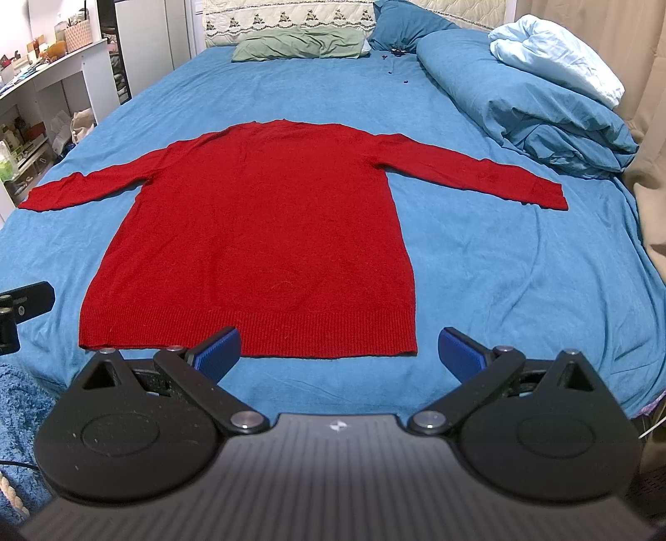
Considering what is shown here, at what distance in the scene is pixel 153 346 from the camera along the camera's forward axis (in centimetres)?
29.9

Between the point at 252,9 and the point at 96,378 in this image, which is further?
the point at 252,9

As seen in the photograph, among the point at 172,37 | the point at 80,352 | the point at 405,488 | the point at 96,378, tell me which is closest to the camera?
the point at 405,488

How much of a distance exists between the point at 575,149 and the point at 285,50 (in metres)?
1.291

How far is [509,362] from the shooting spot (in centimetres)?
7.9

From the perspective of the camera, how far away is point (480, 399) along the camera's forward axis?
0.209 ft

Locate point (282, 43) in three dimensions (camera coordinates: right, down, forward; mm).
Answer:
(-277, -1065, 1212)

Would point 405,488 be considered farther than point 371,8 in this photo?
No

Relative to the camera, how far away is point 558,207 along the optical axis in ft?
1.711

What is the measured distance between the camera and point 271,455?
0.048 metres

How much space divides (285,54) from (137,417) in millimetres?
1569

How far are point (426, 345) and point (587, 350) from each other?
253 millimetres

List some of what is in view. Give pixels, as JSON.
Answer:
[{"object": "blue sheet", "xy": [479, 258]}]

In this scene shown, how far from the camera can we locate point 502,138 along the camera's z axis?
65.8 cm

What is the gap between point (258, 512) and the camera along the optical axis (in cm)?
3.5

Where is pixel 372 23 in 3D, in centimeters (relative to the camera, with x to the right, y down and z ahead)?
(19.1, -136.2, 137.3)

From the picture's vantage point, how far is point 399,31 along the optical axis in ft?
4.291

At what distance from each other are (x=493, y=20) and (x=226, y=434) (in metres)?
2.182
